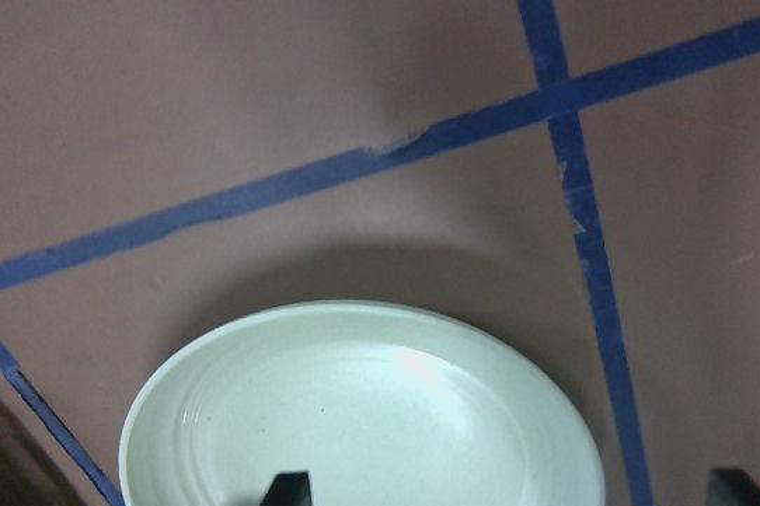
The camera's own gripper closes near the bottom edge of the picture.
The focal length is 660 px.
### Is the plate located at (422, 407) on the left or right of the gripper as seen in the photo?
Left.

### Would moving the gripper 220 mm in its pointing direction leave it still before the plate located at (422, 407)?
Nope.

